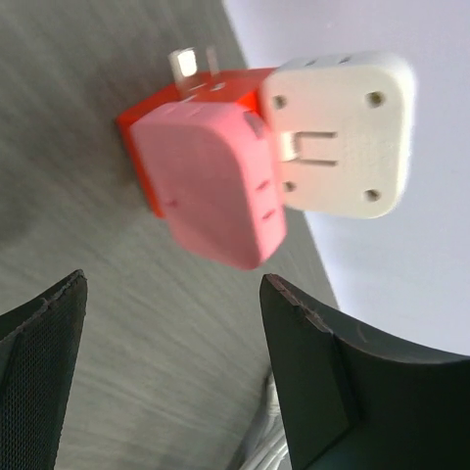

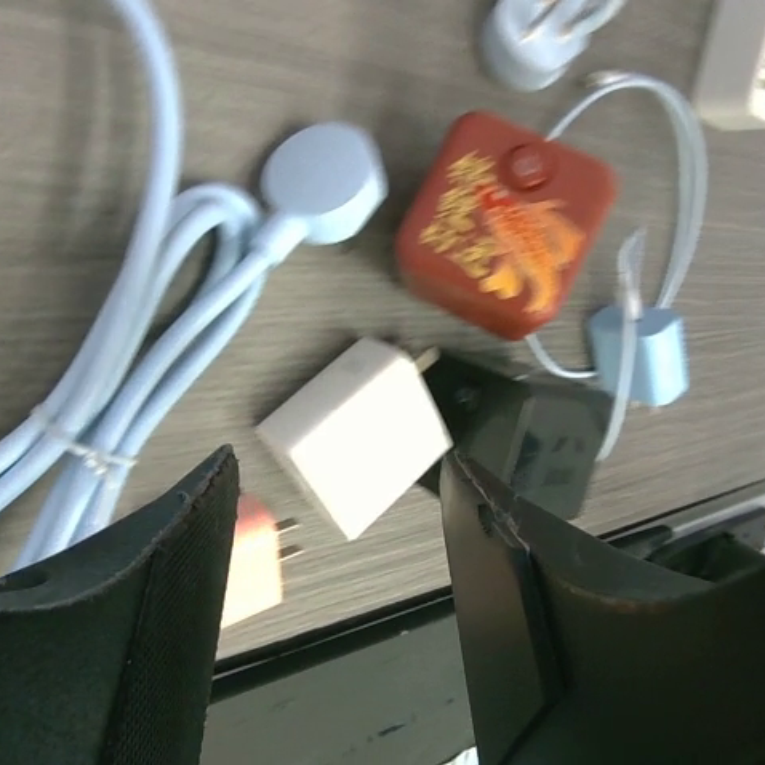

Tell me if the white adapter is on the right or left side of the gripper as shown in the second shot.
right

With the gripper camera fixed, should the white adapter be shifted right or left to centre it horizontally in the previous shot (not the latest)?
left

